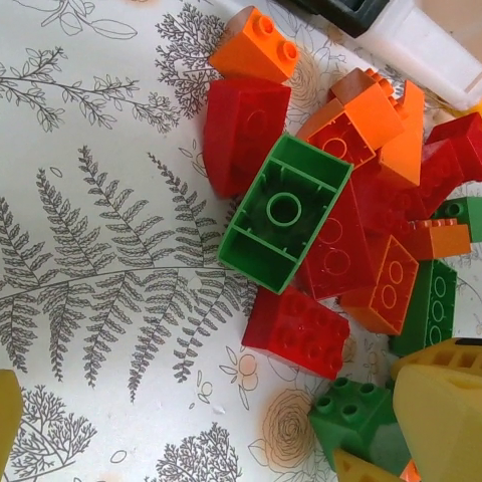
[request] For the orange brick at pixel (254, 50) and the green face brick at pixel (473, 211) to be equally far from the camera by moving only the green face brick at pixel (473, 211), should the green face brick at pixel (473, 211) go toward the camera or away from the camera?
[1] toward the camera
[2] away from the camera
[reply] [1]
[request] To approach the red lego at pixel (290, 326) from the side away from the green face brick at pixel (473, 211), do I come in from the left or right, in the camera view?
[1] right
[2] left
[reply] [2]
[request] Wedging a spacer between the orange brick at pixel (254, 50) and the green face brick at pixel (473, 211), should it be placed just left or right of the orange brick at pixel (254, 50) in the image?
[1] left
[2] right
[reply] [2]
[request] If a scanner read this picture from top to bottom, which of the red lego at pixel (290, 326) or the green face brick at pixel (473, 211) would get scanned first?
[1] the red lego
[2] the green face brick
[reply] [2]
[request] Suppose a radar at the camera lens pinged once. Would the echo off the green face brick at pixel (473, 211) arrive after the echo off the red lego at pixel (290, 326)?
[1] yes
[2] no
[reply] [1]
